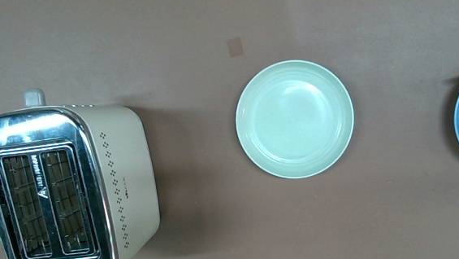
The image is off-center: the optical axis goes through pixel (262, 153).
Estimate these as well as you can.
The camera defines the axes x right, y forward, z up. What's the position of the toaster relative to it in centimeters? -23.6, 40.4, -6.8
